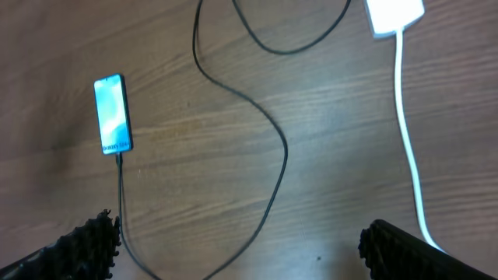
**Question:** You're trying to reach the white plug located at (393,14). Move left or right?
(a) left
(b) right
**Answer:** b

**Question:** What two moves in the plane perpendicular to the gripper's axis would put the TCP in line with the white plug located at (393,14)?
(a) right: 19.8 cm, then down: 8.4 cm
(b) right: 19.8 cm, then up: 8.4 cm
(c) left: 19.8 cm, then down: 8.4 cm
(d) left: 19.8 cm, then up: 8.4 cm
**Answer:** b

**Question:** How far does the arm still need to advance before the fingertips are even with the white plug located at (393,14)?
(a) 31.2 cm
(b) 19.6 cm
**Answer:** a

